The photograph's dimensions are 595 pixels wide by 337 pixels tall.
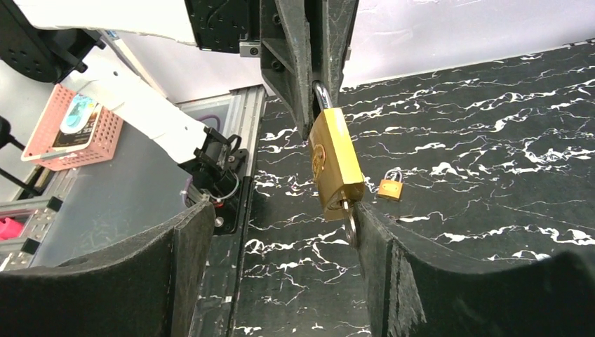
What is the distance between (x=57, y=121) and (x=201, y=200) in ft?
1.810

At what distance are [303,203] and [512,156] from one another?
1.195 ft

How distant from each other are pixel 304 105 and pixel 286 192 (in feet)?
1.420

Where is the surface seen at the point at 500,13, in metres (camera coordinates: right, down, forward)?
(0.411, -0.320, 0.609)

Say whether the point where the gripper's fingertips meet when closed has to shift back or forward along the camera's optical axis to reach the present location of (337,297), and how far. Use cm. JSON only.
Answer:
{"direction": "forward", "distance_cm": 30.4}

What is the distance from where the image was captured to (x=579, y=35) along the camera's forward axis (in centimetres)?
64.0

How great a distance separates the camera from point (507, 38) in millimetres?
653

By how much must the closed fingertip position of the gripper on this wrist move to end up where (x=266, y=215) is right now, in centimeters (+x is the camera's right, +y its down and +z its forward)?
(-5.0, 6.4, 41.9)

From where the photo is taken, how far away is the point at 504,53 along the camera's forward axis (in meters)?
0.644

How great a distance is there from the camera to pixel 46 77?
0.359 metres

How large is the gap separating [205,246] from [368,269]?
0.073m

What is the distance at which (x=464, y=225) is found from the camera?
0.464m

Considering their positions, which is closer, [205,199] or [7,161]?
[205,199]

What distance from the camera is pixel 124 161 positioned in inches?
30.40

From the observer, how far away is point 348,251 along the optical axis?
48.9 centimetres

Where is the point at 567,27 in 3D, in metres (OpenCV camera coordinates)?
(0.563, -0.300, 0.630)

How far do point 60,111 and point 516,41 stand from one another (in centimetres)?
117.3

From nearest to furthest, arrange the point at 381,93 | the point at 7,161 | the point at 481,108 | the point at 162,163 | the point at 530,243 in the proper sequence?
the point at 530,243, the point at 481,108, the point at 381,93, the point at 162,163, the point at 7,161

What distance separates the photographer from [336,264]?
48.2 centimetres

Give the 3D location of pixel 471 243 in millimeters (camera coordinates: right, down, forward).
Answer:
(257, 106, 447)

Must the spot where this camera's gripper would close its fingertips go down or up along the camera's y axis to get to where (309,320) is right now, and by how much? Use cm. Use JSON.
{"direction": "down", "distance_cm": 20.1}

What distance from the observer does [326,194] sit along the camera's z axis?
5.49 inches

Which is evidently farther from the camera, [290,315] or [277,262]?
[277,262]

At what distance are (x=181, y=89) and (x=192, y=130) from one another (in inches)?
15.28

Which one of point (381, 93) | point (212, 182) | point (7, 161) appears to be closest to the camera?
point (212, 182)

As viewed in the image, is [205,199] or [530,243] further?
[205,199]

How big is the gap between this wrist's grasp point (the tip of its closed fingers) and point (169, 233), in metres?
0.060
